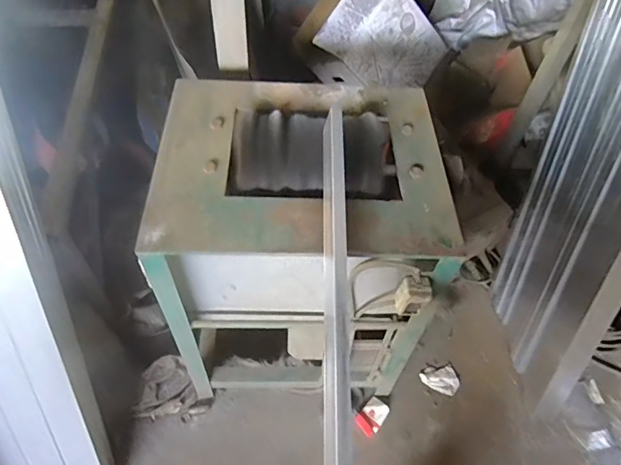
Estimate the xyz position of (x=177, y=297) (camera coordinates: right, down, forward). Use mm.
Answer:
(-263, 128, 925)

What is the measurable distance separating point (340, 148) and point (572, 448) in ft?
3.79

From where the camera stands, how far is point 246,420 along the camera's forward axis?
1300mm

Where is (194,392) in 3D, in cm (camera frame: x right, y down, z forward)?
(-33.2, 45.9, 134.1)

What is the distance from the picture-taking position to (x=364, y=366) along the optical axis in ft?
4.07

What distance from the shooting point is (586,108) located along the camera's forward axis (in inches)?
45.14

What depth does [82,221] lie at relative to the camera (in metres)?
1.10

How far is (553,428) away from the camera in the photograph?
4.465ft

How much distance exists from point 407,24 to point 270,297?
118.9 centimetres

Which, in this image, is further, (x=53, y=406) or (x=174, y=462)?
(x=174, y=462)

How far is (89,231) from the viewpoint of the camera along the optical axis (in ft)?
3.73

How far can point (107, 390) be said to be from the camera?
121.4cm

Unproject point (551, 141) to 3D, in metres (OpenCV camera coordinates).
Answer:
(0.673, -0.253, 1.300)

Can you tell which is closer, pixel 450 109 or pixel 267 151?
pixel 267 151

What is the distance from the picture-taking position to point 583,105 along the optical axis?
3.806ft

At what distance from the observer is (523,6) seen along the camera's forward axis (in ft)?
6.38

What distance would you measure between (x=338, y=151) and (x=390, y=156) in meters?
0.20

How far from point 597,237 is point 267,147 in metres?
0.81

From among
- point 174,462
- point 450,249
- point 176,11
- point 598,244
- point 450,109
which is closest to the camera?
point 450,249

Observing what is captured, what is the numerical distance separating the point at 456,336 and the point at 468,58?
1026 millimetres

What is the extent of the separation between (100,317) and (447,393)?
1.00 metres

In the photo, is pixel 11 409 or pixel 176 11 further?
pixel 176 11

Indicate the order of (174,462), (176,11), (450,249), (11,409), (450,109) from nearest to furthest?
(450,249) < (11,409) < (174,462) < (450,109) < (176,11)
